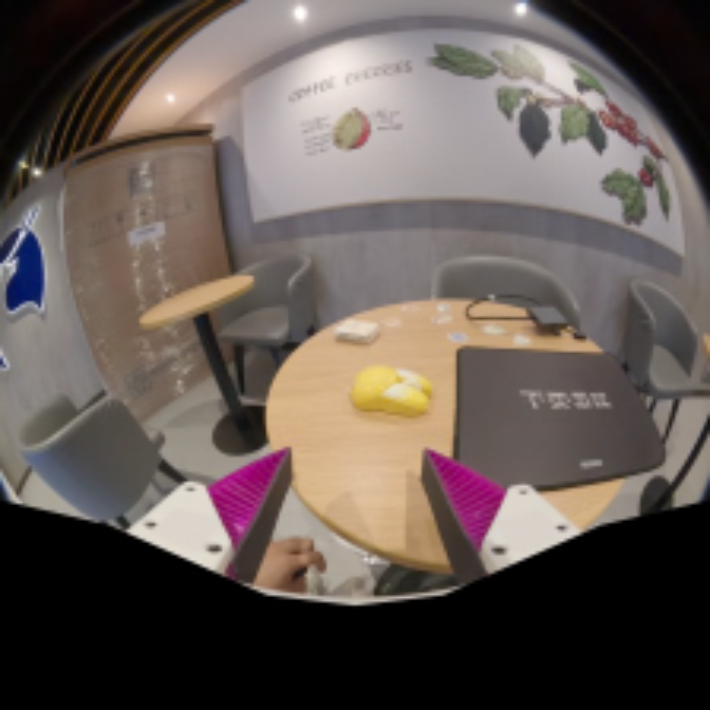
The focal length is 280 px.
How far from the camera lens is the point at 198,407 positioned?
5.698 ft

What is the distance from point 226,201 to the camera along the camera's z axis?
176.7cm

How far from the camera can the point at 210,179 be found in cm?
156.3

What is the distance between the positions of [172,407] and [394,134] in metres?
2.325

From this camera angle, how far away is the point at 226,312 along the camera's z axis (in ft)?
5.764

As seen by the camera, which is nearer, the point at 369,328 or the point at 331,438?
the point at 331,438

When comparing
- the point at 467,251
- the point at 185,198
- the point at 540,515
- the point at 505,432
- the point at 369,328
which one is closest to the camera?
the point at 540,515

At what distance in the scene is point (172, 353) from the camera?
174.4 centimetres

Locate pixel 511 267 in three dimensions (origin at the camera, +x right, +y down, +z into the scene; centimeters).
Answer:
(69.9, -38.6, 105.6)

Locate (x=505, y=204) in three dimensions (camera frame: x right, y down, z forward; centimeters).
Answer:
(75.0, -74.9, 108.6)

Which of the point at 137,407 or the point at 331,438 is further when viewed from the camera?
the point at 137,407

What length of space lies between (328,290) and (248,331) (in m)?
0.591

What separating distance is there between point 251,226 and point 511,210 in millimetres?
1721

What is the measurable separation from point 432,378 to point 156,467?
1014 mm

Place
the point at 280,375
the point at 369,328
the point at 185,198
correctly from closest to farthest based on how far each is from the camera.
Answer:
the point at 280,375 < the point at 369,328 < the point at 185,198

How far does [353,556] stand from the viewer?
0.812 metres

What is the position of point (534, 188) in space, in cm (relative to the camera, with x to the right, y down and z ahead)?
(86.7, -80.4, 94.3)

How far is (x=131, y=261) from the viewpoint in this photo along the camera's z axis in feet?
4.075

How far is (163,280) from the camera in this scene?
59.46 inches

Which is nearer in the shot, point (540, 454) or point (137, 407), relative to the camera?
point (540, 454)

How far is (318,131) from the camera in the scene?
3.965ft

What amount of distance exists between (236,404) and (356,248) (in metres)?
1.118
